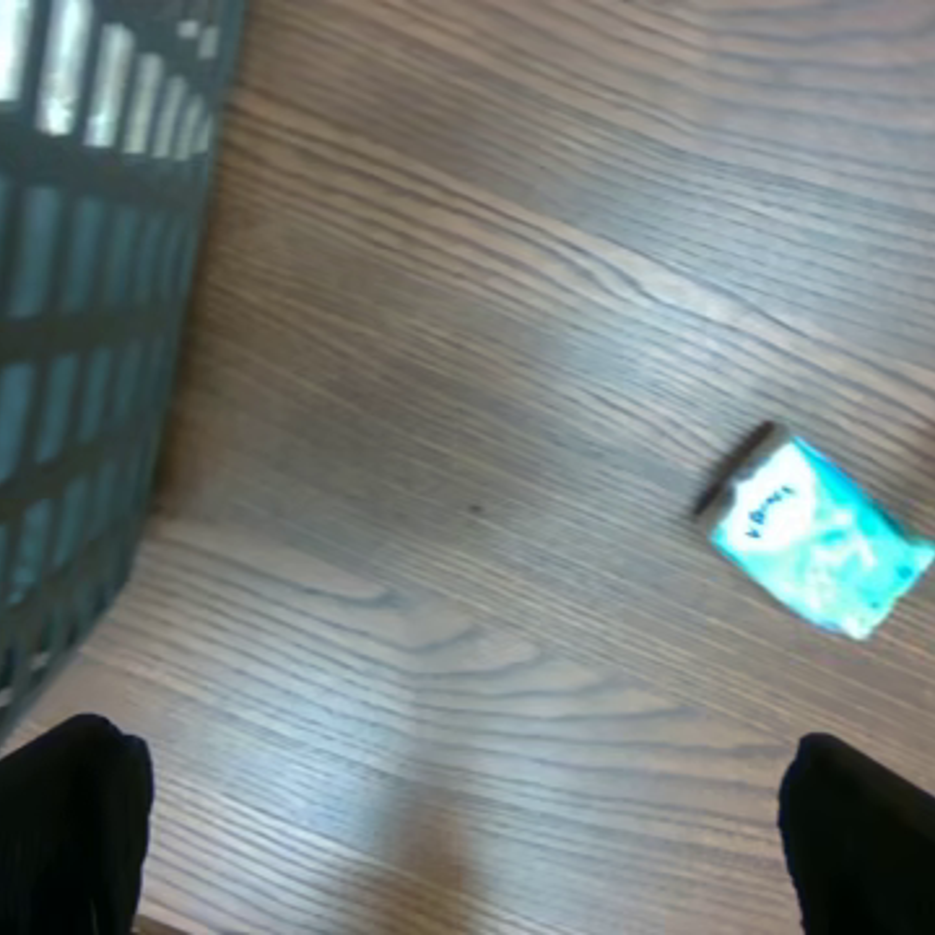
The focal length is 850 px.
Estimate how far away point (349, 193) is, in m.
0.324
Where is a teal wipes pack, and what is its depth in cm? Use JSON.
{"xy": [796, 520], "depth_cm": 31.3}
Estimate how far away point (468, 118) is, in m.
0.316
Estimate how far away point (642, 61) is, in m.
0.310
